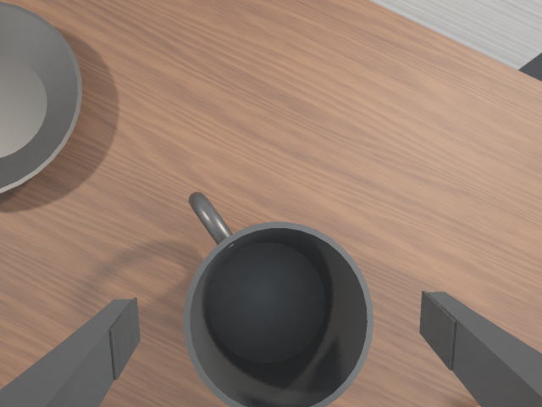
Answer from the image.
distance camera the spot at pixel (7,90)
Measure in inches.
11.0 inches.
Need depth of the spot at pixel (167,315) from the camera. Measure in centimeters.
26.5 centimeters.
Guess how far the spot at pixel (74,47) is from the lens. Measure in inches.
11.6 inches.
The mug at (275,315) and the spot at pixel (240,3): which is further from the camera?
The spot at pixel (240,3).
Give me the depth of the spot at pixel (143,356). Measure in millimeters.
259 millimeters.
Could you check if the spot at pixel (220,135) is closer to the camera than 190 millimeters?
No.
